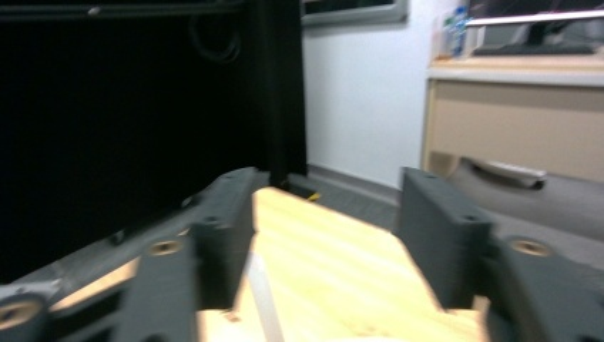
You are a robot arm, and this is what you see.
Give the depth of the beige cabinet near (x=520, y=120) relative to the camera. [metres] A rough figure will do. 1.2
Figure out whether pixel (x=510, y=109) or pixel (x=514, y=34) is nearer the camera. pixel (x=510, y=109)
Pixel (x=415, y=141) and pixel (x=49, y=207): which of them is farther from the lens? pixel (x=415, y=141)
How far away does pixel (x=495, y=171) sit from the point where this was shot in metres? A rough figure will do. 1.8
Pixel (x=378, y=292) is how far from the camera in metres? A rough figure will do. 0.4
Measure the beige cabinet near (x=520, y=120) to pixel (x=49, y=207), straight line. [metres] A rough figure will do. 1.9
How far would I have to move to get from pixel (x=514, y=34) to pixel (x=495, y=171) in a straight line in metres? A rough figure will do. 0.8
